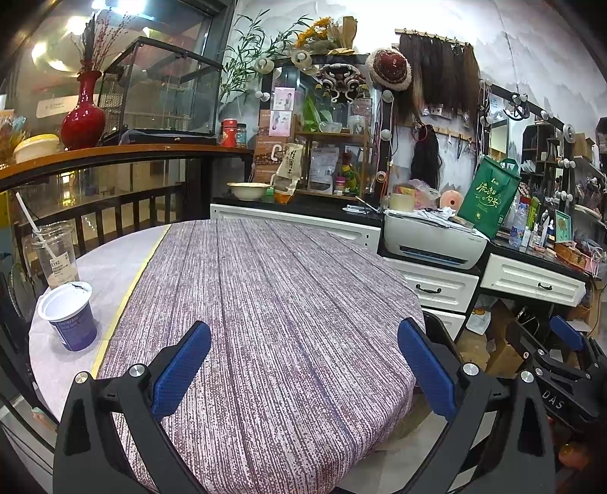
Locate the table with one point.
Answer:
(266, 304)

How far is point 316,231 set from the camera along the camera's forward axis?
71.6 centimetres

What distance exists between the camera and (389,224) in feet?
2.57

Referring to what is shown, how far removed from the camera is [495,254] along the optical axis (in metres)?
0.69

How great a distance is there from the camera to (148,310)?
0.896 feet

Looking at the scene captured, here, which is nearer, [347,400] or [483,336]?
[347,400]

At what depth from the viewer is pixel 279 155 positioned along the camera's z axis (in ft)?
3.69

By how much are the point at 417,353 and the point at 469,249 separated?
0.81m

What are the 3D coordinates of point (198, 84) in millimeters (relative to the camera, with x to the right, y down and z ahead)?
(-640, -1030, 1027)

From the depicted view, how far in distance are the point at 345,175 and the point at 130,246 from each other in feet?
3.13

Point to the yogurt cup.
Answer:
(68, 315)

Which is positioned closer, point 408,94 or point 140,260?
point 140,260

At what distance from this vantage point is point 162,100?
89.2 centimetres

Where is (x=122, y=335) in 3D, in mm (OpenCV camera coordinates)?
(-231, 102, 215)

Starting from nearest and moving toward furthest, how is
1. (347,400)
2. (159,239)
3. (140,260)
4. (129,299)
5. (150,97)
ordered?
(347,400) < (129,299) < (140,260) < (159,239) < (150,97)

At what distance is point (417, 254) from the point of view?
31.15 inches

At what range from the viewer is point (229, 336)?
0.847 ft

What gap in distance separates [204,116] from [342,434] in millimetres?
1460

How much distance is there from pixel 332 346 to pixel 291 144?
0.87 m
